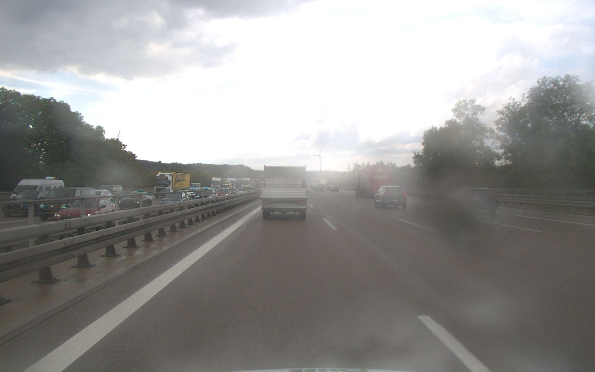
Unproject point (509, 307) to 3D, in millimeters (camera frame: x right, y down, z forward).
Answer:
(2644, 1516, 6393)

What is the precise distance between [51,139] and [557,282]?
84464mm

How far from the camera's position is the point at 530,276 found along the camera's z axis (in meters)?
8.67

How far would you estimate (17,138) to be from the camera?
226 ft

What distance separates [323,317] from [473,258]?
6.06 m

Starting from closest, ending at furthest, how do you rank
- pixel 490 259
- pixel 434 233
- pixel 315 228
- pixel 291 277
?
pixel 291 277 < pixel 490 259 < pixel 434 233 < pixel 315 228

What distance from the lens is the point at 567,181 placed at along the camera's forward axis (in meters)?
41.1

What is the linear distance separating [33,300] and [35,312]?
2.05 feet

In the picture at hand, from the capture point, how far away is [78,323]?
18.1 ft

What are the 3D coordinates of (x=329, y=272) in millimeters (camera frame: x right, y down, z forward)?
(486, 1508, 8867)

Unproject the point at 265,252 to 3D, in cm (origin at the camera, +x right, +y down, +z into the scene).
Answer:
(-85, 152, 1142)

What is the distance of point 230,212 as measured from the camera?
26.0 metres

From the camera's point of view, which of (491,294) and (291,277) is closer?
(491,294)

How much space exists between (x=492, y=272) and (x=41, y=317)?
7.32 meters

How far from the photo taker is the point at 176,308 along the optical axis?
6.23 m

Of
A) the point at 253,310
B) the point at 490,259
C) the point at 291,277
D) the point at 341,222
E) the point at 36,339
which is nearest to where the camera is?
the point at 36,339

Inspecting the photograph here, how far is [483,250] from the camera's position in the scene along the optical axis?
40.1 ft

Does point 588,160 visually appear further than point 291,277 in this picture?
Yes

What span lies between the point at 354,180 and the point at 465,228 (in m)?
56.5

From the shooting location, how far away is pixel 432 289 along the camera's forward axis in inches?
295

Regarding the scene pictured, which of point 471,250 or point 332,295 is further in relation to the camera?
point 471,250

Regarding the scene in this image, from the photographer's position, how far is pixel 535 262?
10166mm

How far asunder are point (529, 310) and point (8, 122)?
71.7 meters
